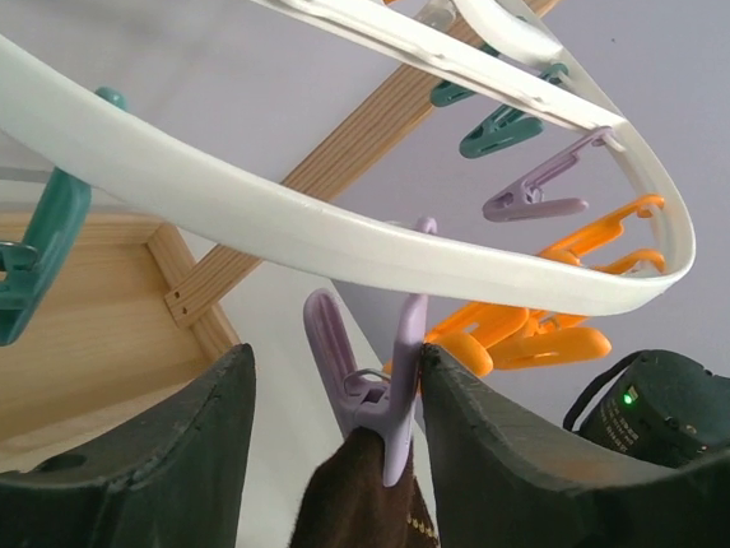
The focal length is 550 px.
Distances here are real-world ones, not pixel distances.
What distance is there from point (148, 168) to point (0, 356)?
19.16 inches

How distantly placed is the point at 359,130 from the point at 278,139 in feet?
1.485

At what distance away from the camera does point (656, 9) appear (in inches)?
29.29

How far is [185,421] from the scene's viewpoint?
0.089 m

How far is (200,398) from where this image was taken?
10.0cm

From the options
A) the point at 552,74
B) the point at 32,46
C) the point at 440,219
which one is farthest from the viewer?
the point at 440,219

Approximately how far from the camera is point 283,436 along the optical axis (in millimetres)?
666

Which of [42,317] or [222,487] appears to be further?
[42,317]

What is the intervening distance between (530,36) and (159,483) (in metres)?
0.320

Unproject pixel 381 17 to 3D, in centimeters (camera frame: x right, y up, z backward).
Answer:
(0.6, 10.3, -22.2)

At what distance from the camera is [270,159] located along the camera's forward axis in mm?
959

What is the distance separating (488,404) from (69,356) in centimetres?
53.4

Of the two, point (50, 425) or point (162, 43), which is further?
point (162, 43)

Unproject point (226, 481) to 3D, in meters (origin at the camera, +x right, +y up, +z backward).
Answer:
(-0.027, -0.040, -0.103)

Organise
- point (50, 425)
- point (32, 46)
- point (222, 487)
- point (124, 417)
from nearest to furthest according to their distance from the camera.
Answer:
point (222, 487) → point (50, 425) → point (124, 417) → point (32, 46)

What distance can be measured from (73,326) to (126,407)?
12.0 centimetres

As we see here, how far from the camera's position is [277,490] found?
0.610 metres

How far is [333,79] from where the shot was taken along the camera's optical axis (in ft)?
2.847

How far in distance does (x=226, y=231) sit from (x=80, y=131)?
3.1 centimetres

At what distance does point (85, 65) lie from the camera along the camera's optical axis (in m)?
0.586

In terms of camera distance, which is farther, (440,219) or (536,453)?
(440,219)

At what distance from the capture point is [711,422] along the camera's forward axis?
0.807 ft

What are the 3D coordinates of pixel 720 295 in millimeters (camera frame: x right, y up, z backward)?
(460, -28, -723)
